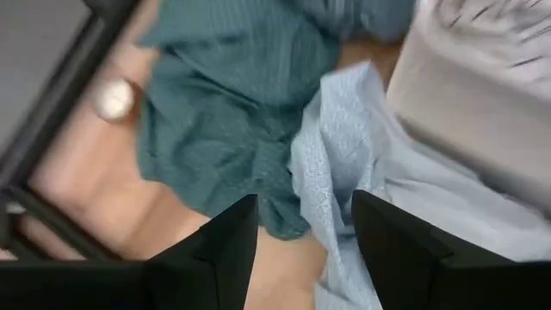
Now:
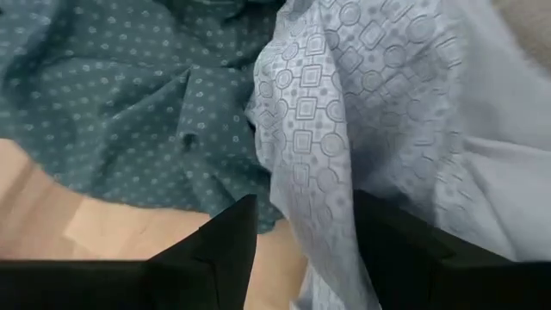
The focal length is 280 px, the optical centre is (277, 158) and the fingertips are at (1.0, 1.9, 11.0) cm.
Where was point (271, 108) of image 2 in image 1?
[299, 165]
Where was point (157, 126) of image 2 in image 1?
[240, 174]
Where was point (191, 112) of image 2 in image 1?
[259, 166]
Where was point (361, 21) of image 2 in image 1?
[336, 130]
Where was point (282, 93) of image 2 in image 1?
[303, 159]
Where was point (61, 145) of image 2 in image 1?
[190, 184]
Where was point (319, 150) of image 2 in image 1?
[318, 185]
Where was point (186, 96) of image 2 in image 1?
[256, 158]
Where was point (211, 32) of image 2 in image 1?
[268, 122]
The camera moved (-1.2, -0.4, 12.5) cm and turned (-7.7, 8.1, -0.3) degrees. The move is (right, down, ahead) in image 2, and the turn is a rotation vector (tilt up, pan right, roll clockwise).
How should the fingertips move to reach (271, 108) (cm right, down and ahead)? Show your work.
In image 1: (299, 165)
Lens distortion: small, but the point shifts too little to triangulate reliably
Depth ≈ 11.0 cm
Right of the camera = (x - centre x) × depth / focal length = (271 - 277) × 11.0 / 280 = -0.2 cm
Down from the camera = (y - centre y) × depth / focal length = (108 - 158) × 11.0 / 280 = -2.0 cm
From the fingertips = (right, down, depth) - fingertips = (-0.2, -2.0, 11.0) - (1.0, 1.9, 11.0) = (-1.2, -3.9, 0.0) cm
Would the fingertips close on that exact spot? no
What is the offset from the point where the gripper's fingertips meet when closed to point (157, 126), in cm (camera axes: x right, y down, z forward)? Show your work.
In image 1: (240, 174)
Lens distortion: small
Corrected for the turn = (240, 174) rotated by (7.7, -8.1, 0.3) degrees = (199, 136)
Shift in x = 199 - 157 = 42 px
Pixels from centre = 199 - 277 = -78 px
Depth = (focal length × move right - pixels from centre × move ahead) / shift = (280 × (-1.2) - (-78) × 12.5) / 42 = (-336 - (-975)) / 42 = 639 / 42 = 15.2 cm
Right of the camera = (x - centre x) × depth / focal length = (157 - 277) × 15.2 / 280 = -6.5 cm
Down from the camera = (y - centre y) × depth / focal length = (126 - 158) × 15.2 / 280 = -1.7 cm
From the fingertips = (right, down, depth) - fingertips = (-6.5, -1.7, 15.2) - (1.0, 1.9, 11.0) = (-7.5, -3.6, 4.2) cm
Would the fingertips close on that exact spot? no
